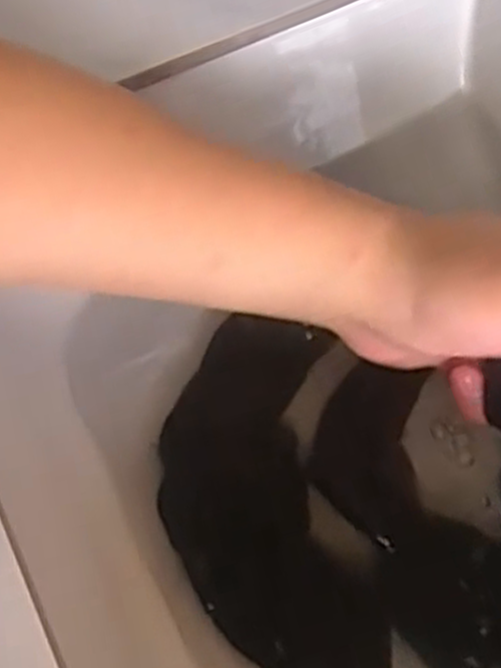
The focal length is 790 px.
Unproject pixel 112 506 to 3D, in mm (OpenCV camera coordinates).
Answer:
(-53, 63, 316)

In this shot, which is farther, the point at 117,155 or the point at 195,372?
the point at 195,372

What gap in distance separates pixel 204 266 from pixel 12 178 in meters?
0.072

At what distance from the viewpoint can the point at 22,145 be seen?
0.761 feet

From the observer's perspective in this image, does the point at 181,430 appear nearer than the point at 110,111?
No

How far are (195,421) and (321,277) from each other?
107 mm

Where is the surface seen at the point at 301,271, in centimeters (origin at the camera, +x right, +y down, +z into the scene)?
(1.7, -2.2, 27.6)

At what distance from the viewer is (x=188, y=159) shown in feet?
0.846

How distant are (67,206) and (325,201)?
9.2cm

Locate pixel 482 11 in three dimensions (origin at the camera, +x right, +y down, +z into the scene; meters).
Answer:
(0.117, -0.162, 0.390)

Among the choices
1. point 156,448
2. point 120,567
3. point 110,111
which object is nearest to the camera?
point 110,111

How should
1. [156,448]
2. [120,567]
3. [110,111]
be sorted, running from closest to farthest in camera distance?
[110,111] < [120,567] < [156,448]

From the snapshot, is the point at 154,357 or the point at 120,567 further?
the point at 154,357

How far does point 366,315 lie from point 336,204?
0.040m

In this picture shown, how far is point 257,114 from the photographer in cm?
37.1

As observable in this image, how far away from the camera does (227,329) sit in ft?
1.256

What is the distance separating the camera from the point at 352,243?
27.6cm

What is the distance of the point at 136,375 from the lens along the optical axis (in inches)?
13.87

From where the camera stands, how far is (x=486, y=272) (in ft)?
0.866

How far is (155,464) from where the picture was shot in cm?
33.8

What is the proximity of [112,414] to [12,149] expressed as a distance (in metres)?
0.137

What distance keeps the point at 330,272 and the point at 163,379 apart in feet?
0.369

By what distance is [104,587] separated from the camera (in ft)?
0.965
